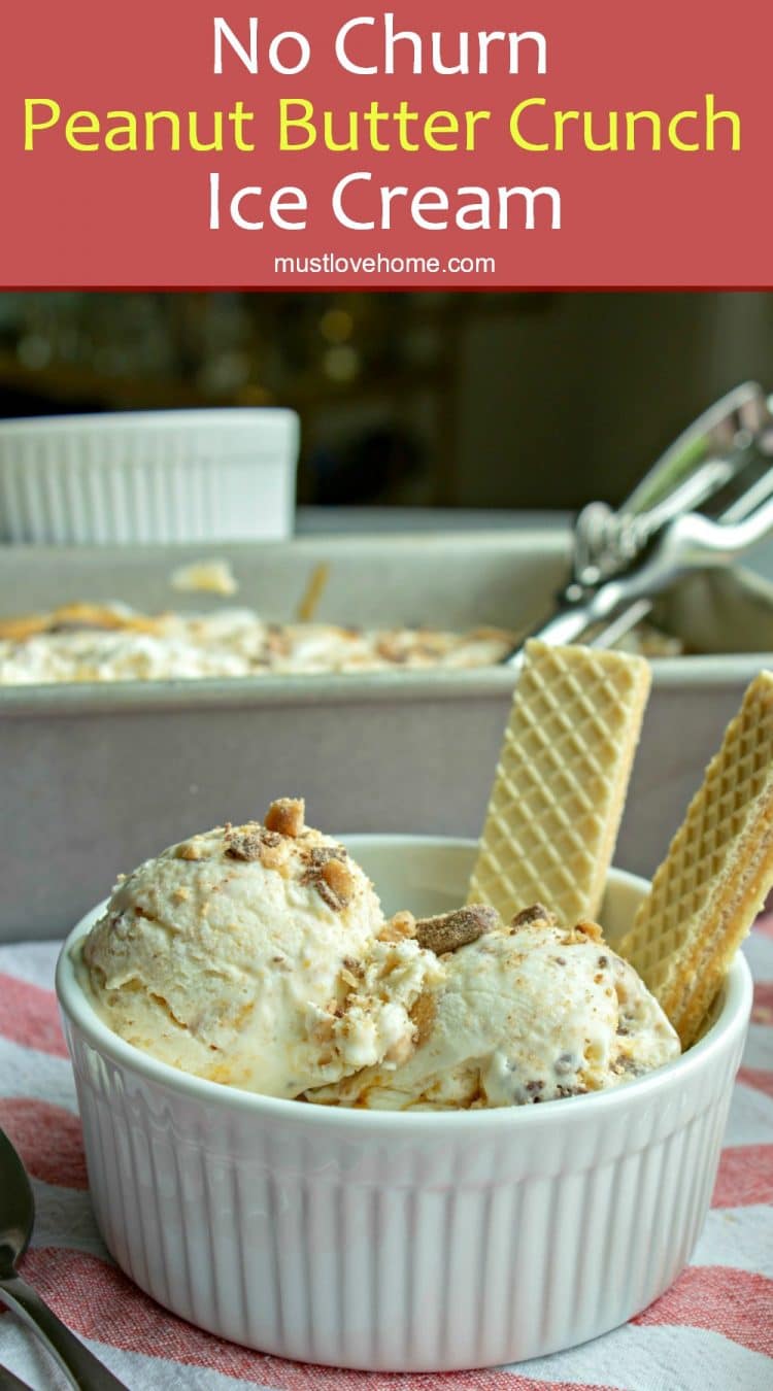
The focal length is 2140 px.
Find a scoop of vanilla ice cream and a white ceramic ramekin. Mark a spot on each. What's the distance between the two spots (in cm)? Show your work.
Scoop of vanilla ice cream: at (522, 1022), depth ≈ 28.9 cm
White ceramic ramekin: at (402, 1187), depth ≈ 27.9 cm
Difference in the image plane ≈ 2.6 cm
Depth difference = 28.9 - 27.9 = 1.0 cm
Straight-line distance = sqrt(difference in the image plane^2 + depth difference^2) = sqrt(2.6^2 + 1.0^2) = 2.8 cm
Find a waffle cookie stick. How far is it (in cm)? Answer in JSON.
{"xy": [562, 781], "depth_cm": 36.0}
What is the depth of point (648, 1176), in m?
0.293
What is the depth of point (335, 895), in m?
0.305
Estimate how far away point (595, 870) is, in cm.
34.9
